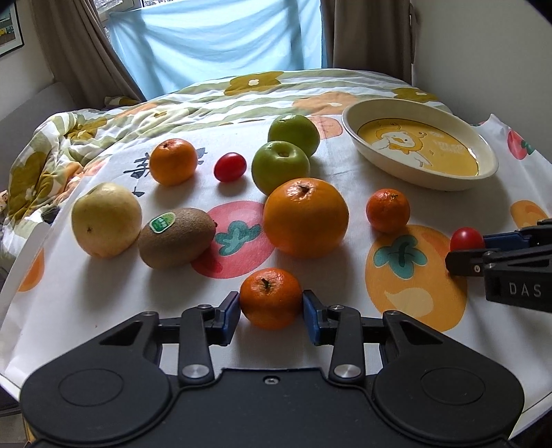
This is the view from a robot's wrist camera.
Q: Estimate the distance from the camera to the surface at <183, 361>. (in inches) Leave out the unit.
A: 2.6
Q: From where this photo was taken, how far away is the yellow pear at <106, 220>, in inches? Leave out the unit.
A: 7.3
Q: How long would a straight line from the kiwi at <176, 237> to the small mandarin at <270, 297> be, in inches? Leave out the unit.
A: 3.4
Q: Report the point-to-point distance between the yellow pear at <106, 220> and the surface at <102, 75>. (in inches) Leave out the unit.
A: 67.5
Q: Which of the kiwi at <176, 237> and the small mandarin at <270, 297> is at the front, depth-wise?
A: small mandarin
